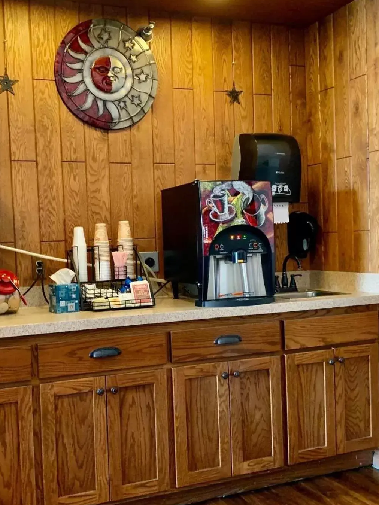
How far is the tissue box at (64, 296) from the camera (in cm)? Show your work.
Opposite edges: (49, 298), (80, 298)
Real size ≈ 13.6 cm
Size in pixels = 80 − 49 = 31 px
Focal length ≈ 520 px
Depth = focal length × real size ÷ size in pixels = 520 × 13.6 ÷ 31 = 228.1 cm
